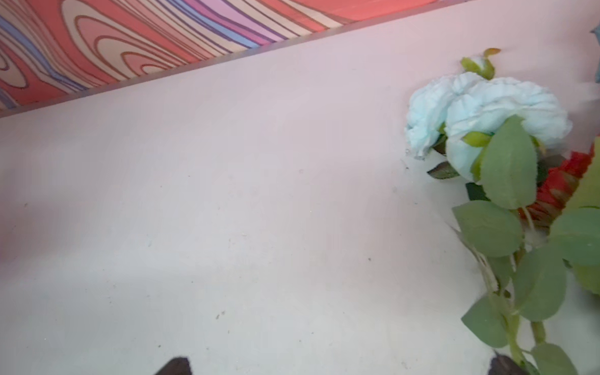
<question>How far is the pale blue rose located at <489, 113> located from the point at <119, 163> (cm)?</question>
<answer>40.5 cm</answer>
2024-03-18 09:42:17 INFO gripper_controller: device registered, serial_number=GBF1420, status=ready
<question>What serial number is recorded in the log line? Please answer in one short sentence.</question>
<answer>The recorded serial number is GBF1420.</answer>
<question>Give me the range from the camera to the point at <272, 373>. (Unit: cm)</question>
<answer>25.7 cm</answer>
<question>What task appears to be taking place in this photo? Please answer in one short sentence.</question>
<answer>A gripper appears to be positioned to handle or arrange flowers on a pale surface.</answer>
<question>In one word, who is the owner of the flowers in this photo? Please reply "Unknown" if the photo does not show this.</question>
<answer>Unknown</answer>
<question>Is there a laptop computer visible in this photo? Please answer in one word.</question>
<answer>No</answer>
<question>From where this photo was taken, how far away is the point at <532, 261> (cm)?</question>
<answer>17.9 cm</answer>
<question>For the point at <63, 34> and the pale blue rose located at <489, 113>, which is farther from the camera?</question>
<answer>The point at <63, 34></answer>
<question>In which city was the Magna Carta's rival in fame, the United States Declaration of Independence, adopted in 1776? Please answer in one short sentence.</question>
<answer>The Declaration of Independence was adopted in Philadelphia.</answer>
